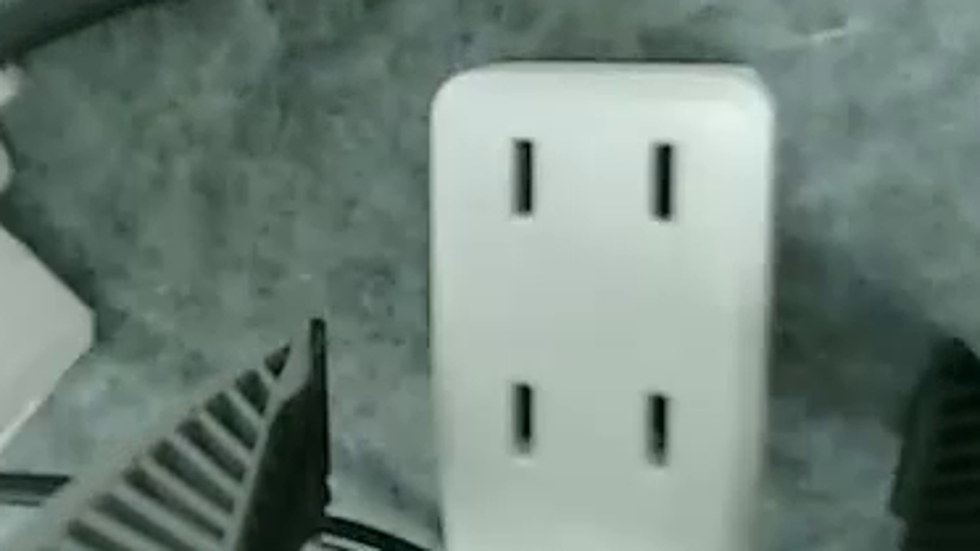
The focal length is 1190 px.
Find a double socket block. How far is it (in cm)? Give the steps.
Location: (601, 322)
Edges: (430, 359), (767, 359)
Size in pixels = 767 - 430 = 337 px
Physical size ~ 3.1 cm
Distance from the camera = focal length * physical size / size in pixels = 1190 * 3.1 / 337 = 10.9 cm
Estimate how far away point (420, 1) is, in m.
0.127
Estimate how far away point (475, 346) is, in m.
0.110
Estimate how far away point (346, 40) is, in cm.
13.0
